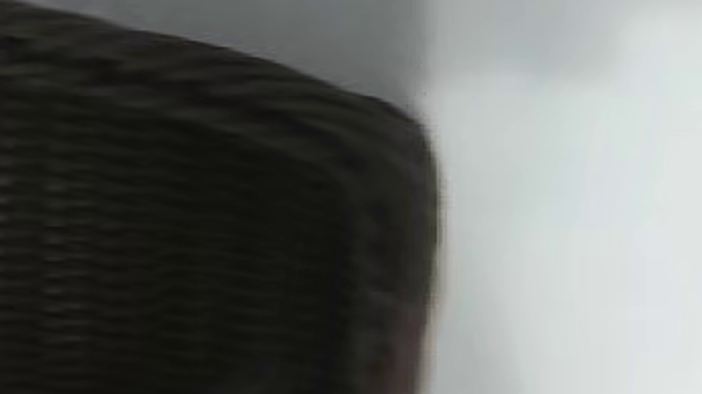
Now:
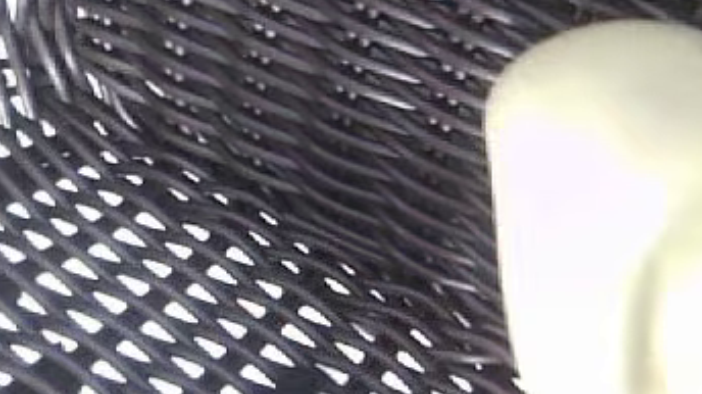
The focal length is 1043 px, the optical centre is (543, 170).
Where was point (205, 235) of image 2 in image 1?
out of view
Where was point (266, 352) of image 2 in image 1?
out of view
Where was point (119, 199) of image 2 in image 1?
out of view
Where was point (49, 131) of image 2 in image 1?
out of view
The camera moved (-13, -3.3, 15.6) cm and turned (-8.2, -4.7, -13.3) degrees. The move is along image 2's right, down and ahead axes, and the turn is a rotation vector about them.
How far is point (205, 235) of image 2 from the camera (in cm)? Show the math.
Match in image 1: out of view, so can't triangulate
Estimated depth ≈ 20.9 cm
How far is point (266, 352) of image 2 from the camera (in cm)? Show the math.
Match in image 1: out of view, so can't triangulate
Estimated depth ≈ 19.3 cm
